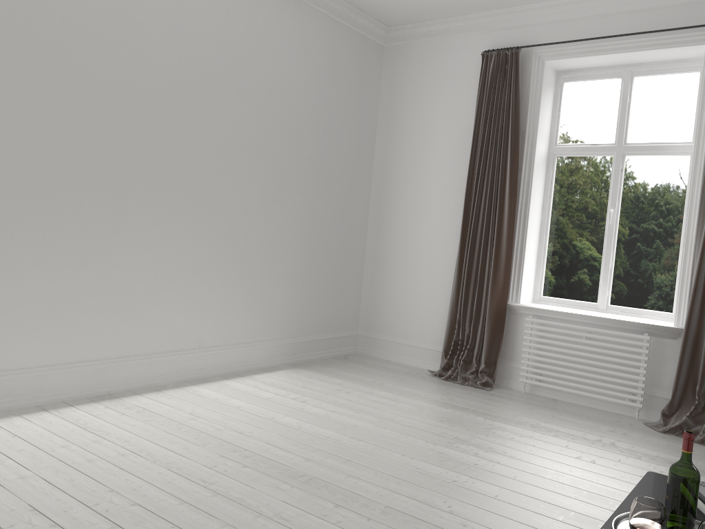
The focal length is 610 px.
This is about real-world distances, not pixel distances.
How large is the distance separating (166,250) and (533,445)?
8.42 feet

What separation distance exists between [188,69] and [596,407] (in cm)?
372

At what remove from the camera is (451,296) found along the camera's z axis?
204 inches

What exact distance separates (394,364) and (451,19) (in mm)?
3016

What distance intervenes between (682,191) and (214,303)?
3524 mm

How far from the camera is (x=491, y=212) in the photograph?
487 centimetres

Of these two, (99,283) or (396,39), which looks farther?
(396,39)

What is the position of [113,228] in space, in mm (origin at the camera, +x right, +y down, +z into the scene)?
(-1436, -218, 3676)

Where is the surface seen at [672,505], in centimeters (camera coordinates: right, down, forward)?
(91, 69, 174)

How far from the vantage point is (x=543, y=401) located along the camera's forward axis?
4557mm

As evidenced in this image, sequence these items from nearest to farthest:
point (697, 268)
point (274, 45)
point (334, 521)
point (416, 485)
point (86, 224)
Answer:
point (334, 521) → point (416, 485) → point (86, 224) → point (697, 268) → point (274, 45)

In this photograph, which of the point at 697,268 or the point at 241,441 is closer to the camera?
the point at 241,441

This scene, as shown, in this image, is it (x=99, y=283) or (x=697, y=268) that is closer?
(x=99, y=283)

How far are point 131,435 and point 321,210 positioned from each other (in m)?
2.65

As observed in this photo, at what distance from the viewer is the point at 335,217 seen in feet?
17.6

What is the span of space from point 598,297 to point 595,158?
1.12m

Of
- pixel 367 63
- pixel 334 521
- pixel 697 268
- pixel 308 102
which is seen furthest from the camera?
pixel 367 63

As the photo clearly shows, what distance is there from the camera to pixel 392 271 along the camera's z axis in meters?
5.59

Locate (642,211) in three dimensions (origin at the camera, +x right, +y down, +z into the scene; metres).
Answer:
(2.22, -0.41, 4.67)

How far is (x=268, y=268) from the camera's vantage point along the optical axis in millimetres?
4760

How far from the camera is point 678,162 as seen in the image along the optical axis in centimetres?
453

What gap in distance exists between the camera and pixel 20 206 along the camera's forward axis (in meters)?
3.23

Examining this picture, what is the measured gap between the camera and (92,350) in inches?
143
